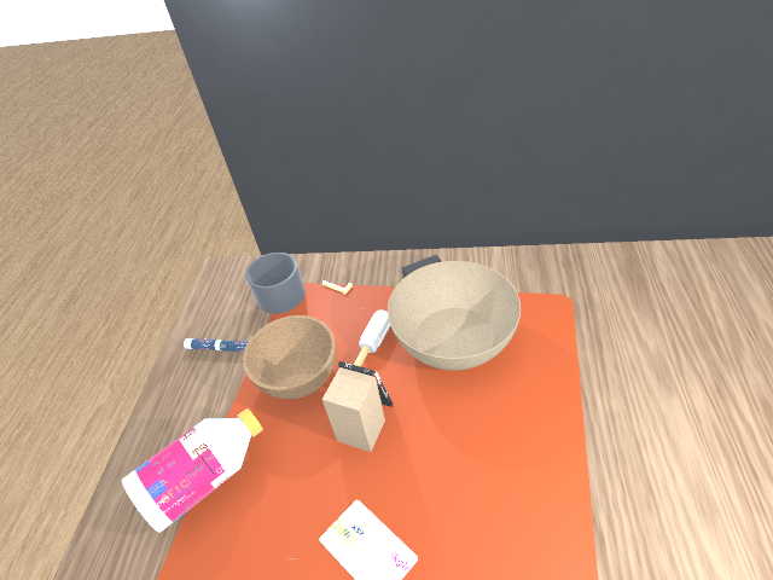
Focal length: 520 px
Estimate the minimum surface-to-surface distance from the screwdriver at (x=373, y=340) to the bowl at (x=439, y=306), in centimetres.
2.1 cm
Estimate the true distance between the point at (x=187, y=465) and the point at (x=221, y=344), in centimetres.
20.2 cm
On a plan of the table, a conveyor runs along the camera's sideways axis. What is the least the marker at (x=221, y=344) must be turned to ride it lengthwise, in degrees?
9 deg
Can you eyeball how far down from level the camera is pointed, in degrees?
45 deg
